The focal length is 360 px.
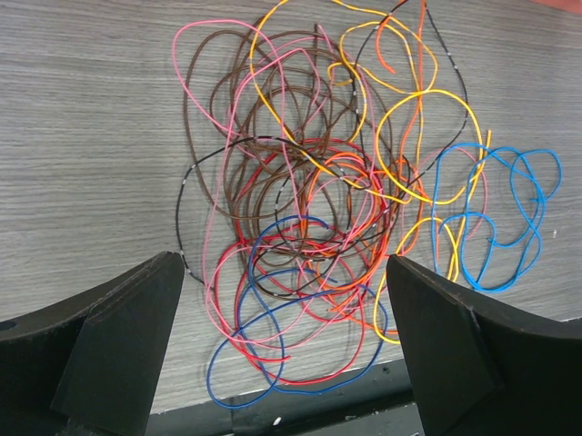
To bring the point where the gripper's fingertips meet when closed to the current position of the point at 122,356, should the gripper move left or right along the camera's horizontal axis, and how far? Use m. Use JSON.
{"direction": "left", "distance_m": 0.043}

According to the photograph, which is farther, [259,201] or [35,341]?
[259,201]

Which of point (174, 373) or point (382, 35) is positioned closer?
point (174, 373)

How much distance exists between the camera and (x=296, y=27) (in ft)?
0.84

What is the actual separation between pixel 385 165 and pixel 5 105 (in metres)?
0.26

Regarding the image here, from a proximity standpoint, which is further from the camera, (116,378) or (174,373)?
(174,373)

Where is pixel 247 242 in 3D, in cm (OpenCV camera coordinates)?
(-3.0, 1.5, 24.7)

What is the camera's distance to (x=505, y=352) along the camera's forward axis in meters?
0.07

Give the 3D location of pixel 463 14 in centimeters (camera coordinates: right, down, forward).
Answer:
(15.0, -18.0, 30.9)

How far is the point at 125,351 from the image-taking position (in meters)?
0.10

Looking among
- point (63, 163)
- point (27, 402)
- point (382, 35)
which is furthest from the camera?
point (382, 35)

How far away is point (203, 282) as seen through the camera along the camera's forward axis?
9.56 inches

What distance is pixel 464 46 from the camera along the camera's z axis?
1.021 ft

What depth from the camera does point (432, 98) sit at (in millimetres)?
303

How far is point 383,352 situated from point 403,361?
0.150 feet

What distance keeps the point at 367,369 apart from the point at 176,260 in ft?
0.71

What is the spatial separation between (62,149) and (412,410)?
340mm

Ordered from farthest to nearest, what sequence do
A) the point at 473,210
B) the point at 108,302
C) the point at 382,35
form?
the point at 473,210
the point at 382,35
the point at 108,302

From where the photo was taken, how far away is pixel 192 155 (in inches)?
9.15

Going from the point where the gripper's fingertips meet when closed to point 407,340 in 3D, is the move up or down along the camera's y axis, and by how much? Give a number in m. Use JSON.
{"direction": "down", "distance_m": 0.024}

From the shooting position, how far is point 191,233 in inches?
9.48

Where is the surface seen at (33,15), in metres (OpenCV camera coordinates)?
(-0.149, -0.118, 0.203)

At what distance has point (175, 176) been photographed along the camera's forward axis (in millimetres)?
235

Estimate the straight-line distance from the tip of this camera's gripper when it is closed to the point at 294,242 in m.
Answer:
0.11

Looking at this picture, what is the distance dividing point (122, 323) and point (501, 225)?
347mm

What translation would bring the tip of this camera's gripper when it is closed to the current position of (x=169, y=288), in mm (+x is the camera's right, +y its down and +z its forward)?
(-43, 7, -16)

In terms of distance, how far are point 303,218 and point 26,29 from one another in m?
0.20
